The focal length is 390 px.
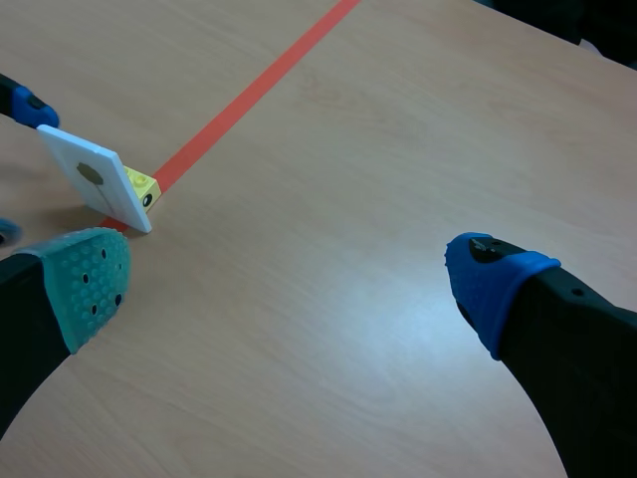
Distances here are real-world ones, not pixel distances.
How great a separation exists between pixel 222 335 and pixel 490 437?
8.23 inches

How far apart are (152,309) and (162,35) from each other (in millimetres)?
313

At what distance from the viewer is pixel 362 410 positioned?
277 millimetres

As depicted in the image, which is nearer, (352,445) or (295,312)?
(352,445)

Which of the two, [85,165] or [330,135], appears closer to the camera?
[85,165]

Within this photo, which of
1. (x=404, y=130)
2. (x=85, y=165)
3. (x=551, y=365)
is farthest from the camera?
(x=404, y=130)

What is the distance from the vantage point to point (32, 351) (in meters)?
0.080

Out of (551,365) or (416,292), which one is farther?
(416,292)

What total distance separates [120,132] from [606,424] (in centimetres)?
39.9

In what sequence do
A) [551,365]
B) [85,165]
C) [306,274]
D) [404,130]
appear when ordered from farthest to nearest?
[404,130] > [306,274] > [85,165] > [551,365]

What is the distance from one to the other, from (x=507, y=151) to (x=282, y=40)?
0.281 metres

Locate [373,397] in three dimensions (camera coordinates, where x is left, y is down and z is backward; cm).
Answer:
(-3.5, 11.7, -28.2)

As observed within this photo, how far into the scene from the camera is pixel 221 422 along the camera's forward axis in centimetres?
26.1

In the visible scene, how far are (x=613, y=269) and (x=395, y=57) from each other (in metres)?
0.322

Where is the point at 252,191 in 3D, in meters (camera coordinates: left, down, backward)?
(0.065, -0.040, -0.347)

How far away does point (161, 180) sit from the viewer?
34.1 centimetres

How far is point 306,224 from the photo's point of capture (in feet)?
1.113

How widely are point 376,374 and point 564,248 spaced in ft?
0.728

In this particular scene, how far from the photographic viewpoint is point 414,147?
15.59 inches

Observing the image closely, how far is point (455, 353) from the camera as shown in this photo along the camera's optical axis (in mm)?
305

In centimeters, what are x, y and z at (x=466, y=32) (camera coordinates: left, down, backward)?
(-18.3, -26.5, -49.9)

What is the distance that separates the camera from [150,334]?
28.1 centimetres

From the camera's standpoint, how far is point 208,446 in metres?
0.253
